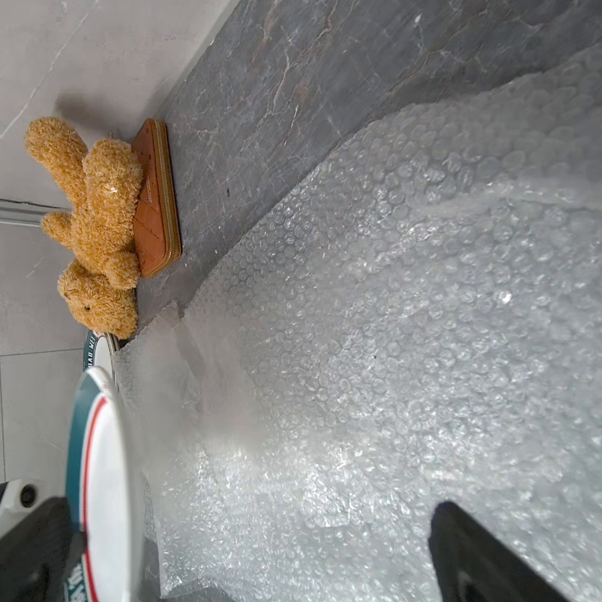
how much left or right till im lined up with the bubble wrap at <454, 333>
(Unit: mm) Tell me briefly.
Answer:
About 120mm to the right, I think.
Tool tip moves 300mm along its heading. Still short of the bubble wrap at <454, 333> afterwards? Yes or no?
Answer:
No
